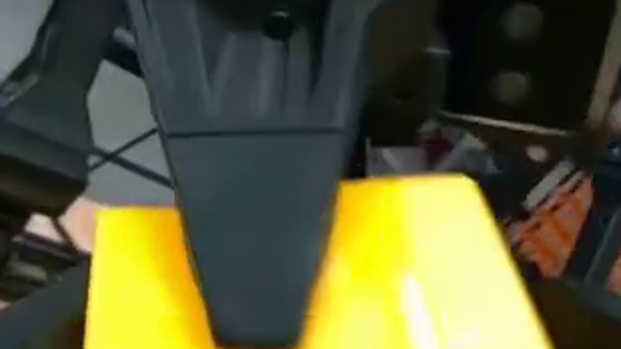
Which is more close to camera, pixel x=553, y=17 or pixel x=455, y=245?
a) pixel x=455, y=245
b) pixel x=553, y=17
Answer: a) pixel x=455, y=245
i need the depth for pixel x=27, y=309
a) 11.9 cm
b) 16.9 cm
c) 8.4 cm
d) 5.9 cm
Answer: c) 8.4 cm
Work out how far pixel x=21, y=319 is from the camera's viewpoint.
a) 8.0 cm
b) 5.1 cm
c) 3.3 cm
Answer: a) 8.0 cm
